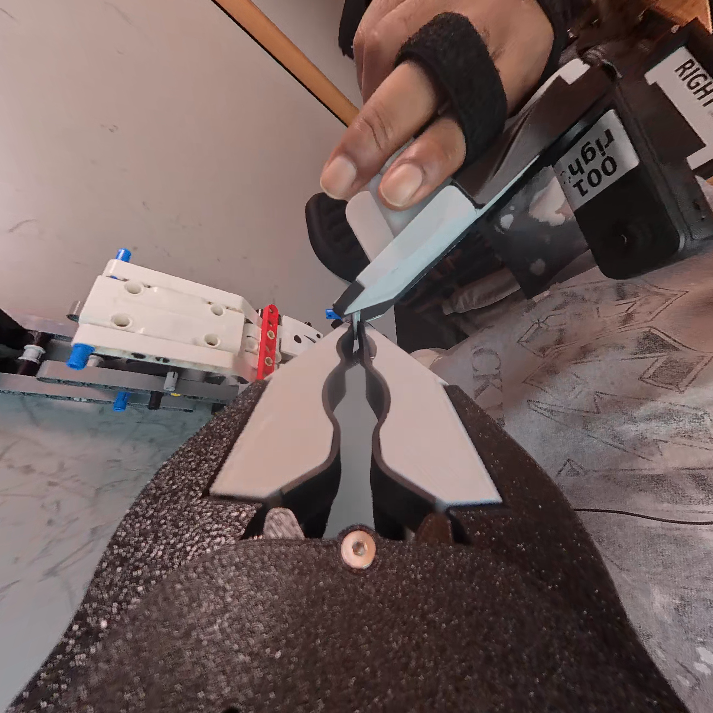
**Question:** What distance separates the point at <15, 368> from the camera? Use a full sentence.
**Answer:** From the lens, the point at <15, 368> is about 0.145 meters away.

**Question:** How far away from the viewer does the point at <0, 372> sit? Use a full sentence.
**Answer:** Measured from the camera, the point at <0, 372> is 0.142 meters away.

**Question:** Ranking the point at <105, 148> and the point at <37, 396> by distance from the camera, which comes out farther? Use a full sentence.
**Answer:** Comparing the point at <37, 396> and the point at <105, 148>, the more distant object is the point at <105, 148>.

